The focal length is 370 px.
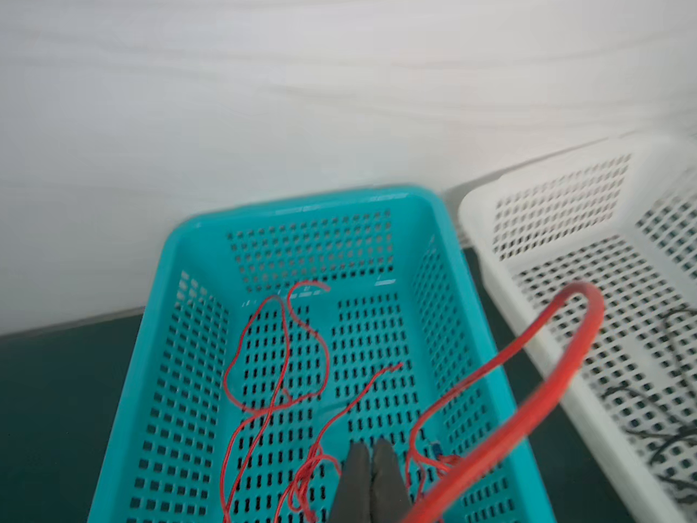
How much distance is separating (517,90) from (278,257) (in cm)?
27.1

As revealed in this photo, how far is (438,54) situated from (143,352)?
1.010ft

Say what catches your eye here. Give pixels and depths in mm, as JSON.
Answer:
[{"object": "teal basket", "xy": [303, 203], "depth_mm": 359}]

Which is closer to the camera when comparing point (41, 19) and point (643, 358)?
point (41, 19)

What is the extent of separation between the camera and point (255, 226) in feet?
1.196

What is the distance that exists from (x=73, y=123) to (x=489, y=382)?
0.341 metres

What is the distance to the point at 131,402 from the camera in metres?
0.261

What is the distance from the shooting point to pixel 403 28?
259mm

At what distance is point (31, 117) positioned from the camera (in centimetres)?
26.8

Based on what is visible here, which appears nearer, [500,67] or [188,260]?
[500,67]

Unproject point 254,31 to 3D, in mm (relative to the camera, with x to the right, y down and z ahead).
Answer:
(-62, -144, 247)

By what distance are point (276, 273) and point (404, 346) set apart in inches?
6.10

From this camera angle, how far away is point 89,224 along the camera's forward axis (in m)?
0.348

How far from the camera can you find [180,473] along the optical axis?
28.9cm

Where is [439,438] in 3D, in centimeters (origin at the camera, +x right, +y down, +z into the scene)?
(8.0, 14.3, 31.5)

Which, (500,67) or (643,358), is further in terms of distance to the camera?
(643,358)

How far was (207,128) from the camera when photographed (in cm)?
29.4

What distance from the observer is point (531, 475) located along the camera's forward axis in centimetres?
20.3
